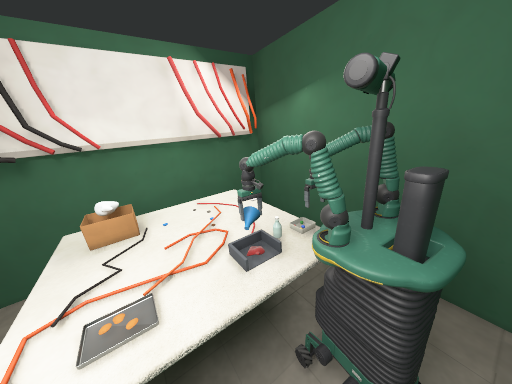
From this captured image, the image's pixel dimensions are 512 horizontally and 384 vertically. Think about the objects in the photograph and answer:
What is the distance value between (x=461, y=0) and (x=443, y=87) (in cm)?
48.8

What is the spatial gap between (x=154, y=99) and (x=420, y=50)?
2.573 meters

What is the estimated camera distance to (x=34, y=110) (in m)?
1.740

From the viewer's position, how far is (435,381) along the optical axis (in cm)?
115.2

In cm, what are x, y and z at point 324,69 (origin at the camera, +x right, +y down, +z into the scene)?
(73.2, -130.9, 201.1)

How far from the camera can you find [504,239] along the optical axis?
128.2 centimetres

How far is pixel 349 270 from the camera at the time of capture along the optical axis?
684mm

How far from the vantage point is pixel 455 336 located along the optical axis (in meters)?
1.373

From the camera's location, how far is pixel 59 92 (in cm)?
180.3

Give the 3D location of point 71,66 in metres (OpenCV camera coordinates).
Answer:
(-1.775, -1.207, 1.810)

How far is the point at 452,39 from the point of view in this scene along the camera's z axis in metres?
1.252

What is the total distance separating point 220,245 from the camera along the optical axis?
52.87 inches

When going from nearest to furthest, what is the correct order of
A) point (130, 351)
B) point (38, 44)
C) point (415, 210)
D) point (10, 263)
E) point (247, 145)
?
point (415, 210)
point (130, 351)
point (38, 44)
point (10, 263)
point (247, 145)

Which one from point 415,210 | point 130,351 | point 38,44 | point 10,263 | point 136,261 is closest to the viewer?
point 415,210

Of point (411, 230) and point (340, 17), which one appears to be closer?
point (411, 230)

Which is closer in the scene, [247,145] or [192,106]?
[192,106]

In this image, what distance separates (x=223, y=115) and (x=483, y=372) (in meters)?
3.222

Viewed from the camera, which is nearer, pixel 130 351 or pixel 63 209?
pixel 130 351

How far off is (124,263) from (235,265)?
76.7cm

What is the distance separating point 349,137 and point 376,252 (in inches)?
20.59

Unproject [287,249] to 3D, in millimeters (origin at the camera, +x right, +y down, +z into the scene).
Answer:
(213, 388, 1271)

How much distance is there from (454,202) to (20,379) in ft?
8.406

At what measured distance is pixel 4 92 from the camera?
1569 millimetres
